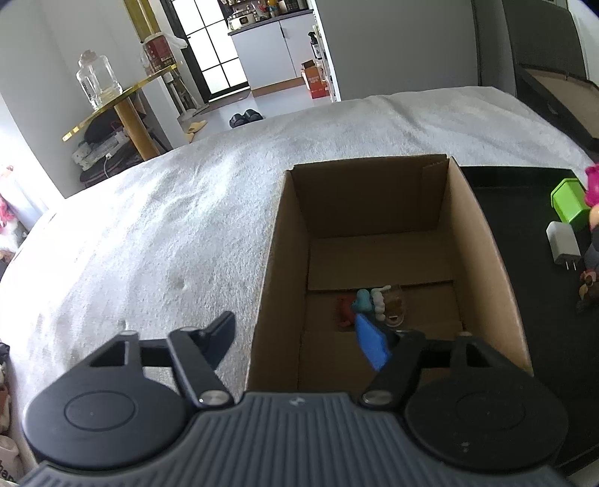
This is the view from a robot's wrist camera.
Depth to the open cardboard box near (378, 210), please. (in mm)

240 millimeters

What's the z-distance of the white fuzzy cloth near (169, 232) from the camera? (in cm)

38.9 centimeters

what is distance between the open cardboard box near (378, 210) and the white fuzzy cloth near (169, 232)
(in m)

0.303 meters

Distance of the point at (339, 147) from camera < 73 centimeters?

yes

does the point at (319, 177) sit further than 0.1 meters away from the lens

yes

